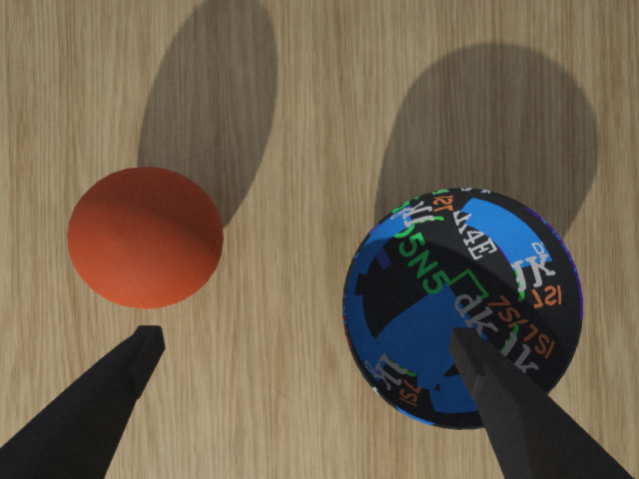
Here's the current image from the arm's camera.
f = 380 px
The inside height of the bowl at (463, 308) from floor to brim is 0.037 meters.
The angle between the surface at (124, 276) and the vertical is 61°.
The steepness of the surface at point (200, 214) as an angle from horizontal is 63°.
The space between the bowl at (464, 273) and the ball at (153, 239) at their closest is 0.051 meters.
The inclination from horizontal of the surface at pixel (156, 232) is 23°.
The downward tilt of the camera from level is 89°.
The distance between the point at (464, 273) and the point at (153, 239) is 0.137 meters.
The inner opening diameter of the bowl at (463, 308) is 0.090 meters.
